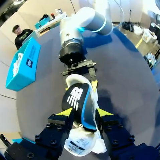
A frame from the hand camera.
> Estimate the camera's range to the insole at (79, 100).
~13.3 cm
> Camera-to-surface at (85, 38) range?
~39.0 cm
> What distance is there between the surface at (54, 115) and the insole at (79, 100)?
~6.1 cm
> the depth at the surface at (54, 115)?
~8.4 cm
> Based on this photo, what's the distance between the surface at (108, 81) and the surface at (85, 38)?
~30.4 cm
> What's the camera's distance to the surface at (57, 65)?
~36.9 cm
